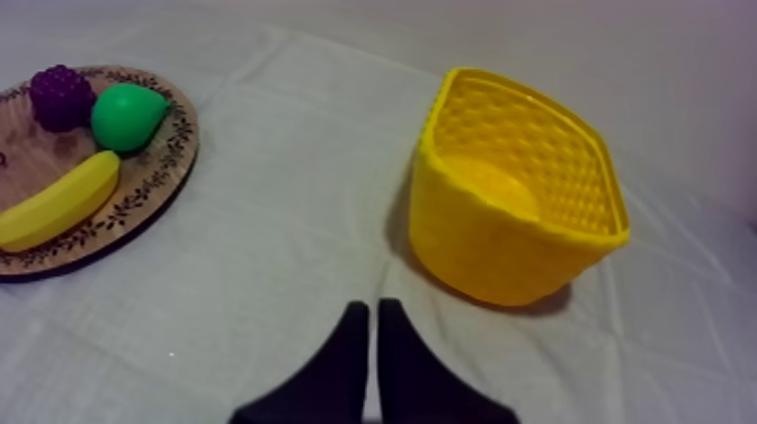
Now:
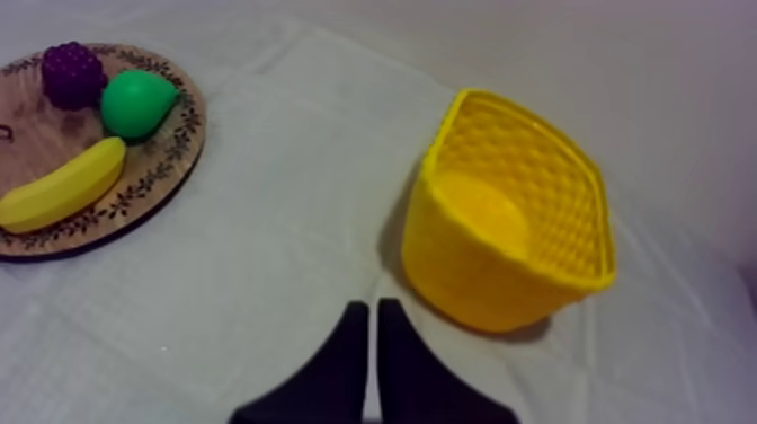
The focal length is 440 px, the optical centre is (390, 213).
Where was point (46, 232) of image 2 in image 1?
[45, 249]
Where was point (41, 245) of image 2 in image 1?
[39, 261]
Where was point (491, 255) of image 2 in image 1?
[501, 220]
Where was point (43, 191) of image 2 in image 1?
[38, 206]
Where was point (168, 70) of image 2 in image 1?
[156, 85]
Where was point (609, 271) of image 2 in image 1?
[624, 228]
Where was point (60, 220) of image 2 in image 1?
[57, 235]
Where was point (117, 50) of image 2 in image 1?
[104, 71]
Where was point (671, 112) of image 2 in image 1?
[664, 75]
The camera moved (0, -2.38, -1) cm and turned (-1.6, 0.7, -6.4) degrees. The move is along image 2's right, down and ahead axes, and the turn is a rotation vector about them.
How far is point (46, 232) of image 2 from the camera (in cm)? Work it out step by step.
Same point in image 1: (45, 249)
Lens distortion: too large to triangulate
Estimated depth ≈ 25.5 cm
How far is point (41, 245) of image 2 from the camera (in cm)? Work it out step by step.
Same point in image 1: (39, 261)
Lens distortion: too large to triangulate
Estimated depth ≈ 24.7 cm
